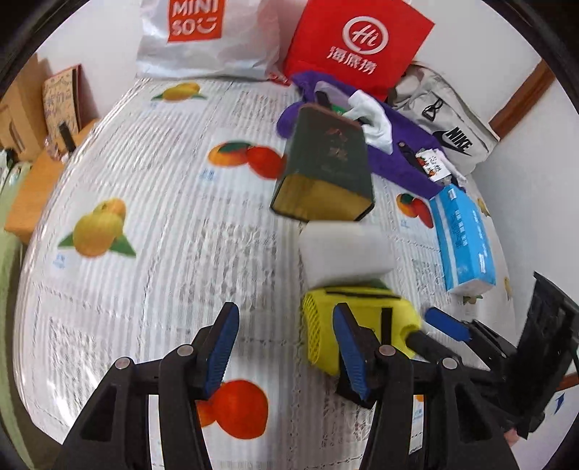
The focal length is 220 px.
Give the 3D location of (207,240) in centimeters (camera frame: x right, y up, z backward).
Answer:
(-6.7, 0.9, -18.0)

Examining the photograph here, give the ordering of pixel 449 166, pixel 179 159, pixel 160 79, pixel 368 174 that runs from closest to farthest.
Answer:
pixel 368 174 < pixel 179 159 < pixel 160 79 < pixel 449 166

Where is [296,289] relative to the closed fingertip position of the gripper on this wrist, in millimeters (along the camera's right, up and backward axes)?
(9, 2, -55)

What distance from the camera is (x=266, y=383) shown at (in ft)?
0.486

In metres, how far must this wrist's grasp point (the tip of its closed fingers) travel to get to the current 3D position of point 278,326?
0.046

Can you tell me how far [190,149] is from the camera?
0.212 metres

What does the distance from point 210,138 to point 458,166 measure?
59.9 centimetres

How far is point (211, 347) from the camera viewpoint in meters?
0.077

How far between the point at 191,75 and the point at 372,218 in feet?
1.197

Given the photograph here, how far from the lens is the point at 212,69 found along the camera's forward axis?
0.832 ft

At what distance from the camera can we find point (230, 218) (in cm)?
19.4

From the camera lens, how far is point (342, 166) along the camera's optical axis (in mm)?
173

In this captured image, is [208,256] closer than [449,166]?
Yes

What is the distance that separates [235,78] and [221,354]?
1.353 ft

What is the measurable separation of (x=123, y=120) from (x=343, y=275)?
0.333 metres

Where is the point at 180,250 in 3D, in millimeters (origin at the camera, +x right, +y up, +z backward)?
(-88, 0, -169)

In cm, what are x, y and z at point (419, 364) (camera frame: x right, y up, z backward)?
(5.2, -4.4, -6.7)

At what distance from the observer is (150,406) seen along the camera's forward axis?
4.41 inches

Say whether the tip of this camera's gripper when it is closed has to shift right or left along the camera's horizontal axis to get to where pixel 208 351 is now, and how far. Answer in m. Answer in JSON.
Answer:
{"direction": "left", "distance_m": 0.029}

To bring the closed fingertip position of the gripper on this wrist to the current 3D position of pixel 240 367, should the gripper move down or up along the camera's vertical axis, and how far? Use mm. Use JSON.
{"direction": "down", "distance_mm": 53}

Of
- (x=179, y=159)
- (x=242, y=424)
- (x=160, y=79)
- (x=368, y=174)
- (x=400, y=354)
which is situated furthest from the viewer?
(x=160, y=79)

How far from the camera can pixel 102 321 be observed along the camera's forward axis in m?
0.125

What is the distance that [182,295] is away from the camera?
156 millimetres

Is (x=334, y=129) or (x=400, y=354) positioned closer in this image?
(x=400, y=354)

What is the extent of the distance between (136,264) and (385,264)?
21.8cm

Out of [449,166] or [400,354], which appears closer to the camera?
[400,354]

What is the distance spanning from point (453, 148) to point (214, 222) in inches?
22.13
